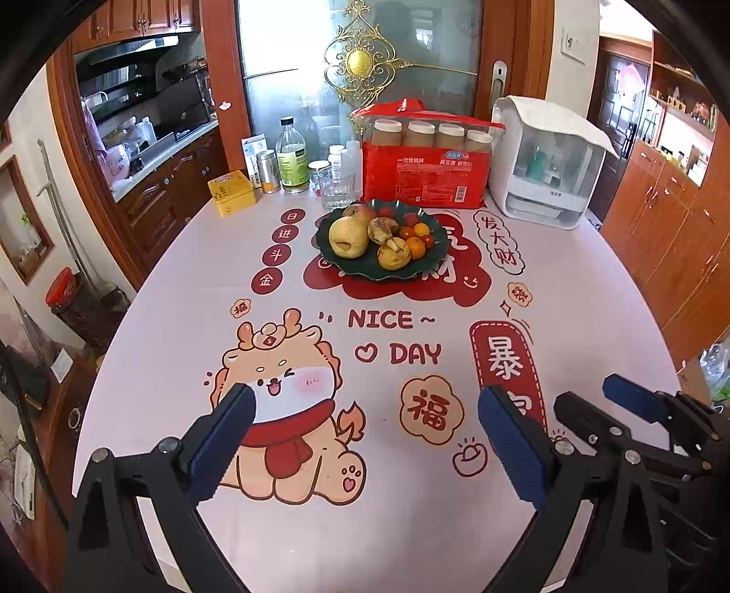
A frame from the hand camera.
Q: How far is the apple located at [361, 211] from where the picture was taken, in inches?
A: I'd say 18.6 inches.
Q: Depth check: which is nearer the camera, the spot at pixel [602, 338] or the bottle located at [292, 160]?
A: Closer: the spot at pixel [602, 338]
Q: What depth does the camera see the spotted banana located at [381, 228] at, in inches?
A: 15.8 inches from the camera.
